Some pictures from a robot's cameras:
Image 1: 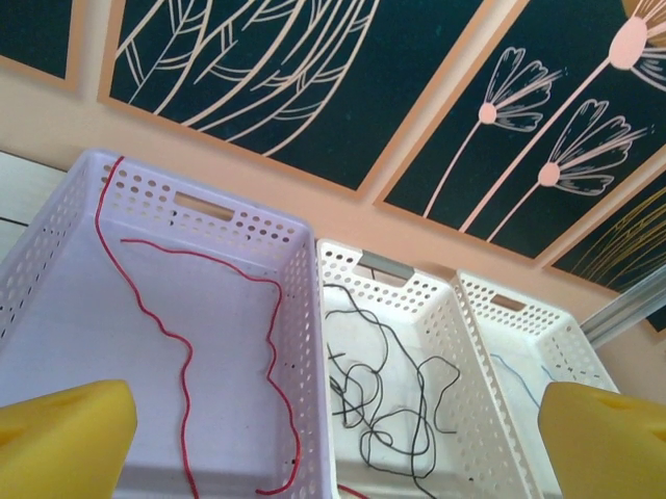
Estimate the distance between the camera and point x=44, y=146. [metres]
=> 0.462 metres
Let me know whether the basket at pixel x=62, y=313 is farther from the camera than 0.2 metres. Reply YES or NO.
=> YES
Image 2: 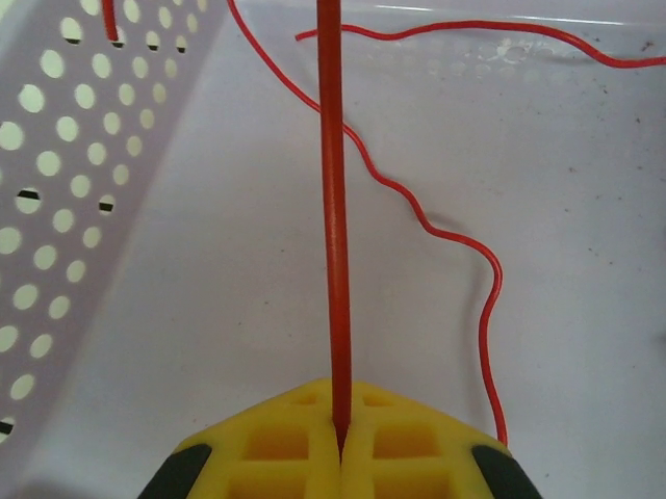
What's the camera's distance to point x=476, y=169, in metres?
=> 0.177 metres
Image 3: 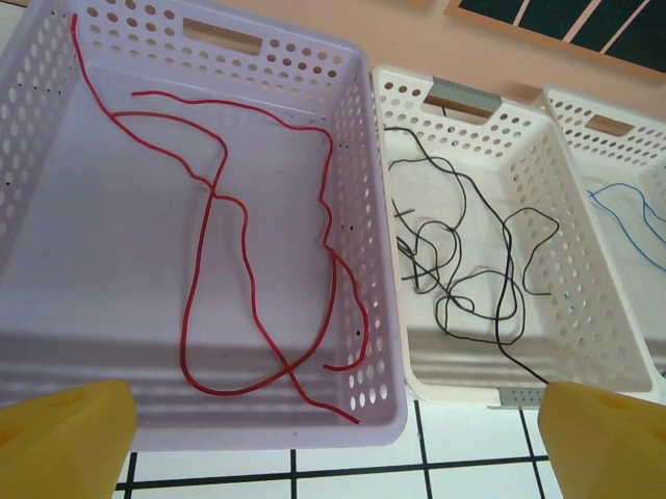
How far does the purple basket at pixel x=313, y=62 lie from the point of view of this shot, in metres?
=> 0.383 metres
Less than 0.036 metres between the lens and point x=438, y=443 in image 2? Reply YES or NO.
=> NO
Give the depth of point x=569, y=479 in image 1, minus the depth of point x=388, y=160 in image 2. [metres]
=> -0.099 metres
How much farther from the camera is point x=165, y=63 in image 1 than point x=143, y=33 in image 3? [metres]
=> 0.066 metres
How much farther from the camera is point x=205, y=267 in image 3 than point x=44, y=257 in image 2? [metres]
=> 0.168 metres
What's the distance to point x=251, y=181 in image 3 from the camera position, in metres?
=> 0.366 metres
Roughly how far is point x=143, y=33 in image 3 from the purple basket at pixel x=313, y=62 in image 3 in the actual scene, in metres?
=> 0.150 metres
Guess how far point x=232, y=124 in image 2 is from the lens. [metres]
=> 0.201 metres
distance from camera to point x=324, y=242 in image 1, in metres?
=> 0.490 metres
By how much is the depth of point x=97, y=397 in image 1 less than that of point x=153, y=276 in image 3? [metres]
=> 0.219 metres
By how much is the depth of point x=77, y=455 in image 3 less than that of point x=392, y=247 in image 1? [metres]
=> 0.558 metres
